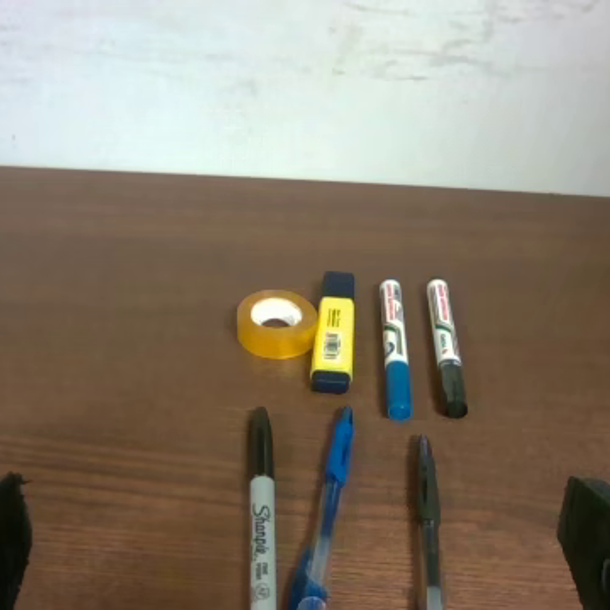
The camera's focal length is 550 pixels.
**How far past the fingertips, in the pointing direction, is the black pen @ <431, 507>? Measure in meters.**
0.136 m along the approach axis.

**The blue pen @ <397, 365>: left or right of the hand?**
My answer: right.

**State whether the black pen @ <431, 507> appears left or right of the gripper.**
That's right.

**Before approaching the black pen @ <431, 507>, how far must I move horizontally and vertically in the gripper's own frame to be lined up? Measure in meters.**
Move the gripper 0.065 m right and 0.136 m down.

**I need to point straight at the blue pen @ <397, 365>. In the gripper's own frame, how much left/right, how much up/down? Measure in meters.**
The sideways and vertical offset from the gripper's axis to the blue pen @ <397, 365> is 0.060 m right and 0.109 m down.

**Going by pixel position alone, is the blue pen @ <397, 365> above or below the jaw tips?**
The blue pen @ <397, 365> appears above the jaw tips in the image.

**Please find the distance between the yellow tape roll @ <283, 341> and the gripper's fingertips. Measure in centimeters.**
27.2 cm, roughly.

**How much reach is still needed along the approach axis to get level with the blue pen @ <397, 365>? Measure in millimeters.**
About 229 mm.

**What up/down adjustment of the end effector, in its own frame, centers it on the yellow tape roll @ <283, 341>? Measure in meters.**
Move the gripper 0.104 m down.

